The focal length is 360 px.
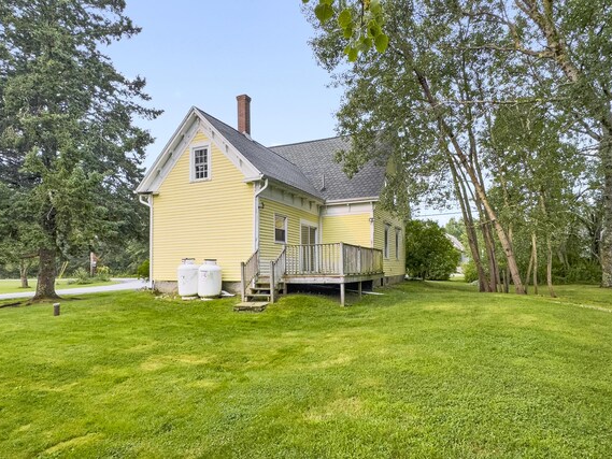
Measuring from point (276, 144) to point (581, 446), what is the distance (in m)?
19.7

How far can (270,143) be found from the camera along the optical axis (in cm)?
2223

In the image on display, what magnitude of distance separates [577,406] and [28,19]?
21381 millimetres

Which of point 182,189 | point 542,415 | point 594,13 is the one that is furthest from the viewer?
point 182,189

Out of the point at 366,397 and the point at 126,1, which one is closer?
the point at 366,397

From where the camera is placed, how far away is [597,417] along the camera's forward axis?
10.9ft

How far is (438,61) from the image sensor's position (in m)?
11.1

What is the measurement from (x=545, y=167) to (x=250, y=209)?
30.5 feet

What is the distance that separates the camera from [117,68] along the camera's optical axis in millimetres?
17866

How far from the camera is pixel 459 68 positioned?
1320 centimetres

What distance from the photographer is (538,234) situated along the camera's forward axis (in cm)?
1310

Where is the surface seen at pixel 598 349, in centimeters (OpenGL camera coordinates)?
(459, -189, -554)

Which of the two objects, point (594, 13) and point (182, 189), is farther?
point (182, 189)

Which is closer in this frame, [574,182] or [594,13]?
[594,13]

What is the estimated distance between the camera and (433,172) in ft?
48.4

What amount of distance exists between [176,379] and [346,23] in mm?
4791

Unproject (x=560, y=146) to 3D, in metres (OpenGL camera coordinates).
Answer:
(6.87, 2.23, -9.54)

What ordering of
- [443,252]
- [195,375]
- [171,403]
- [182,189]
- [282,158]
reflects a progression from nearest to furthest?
1. [171,403]
2. [195,375]
3. [182,189]
4. [282,158]
5. [443,252]

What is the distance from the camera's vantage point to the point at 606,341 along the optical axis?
20.0 feet

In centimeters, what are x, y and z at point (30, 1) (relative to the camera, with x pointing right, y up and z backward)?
(-1189, 985, -1552)

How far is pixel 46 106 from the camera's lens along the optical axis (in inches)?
639

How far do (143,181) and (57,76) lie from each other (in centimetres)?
663

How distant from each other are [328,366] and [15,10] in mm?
19659
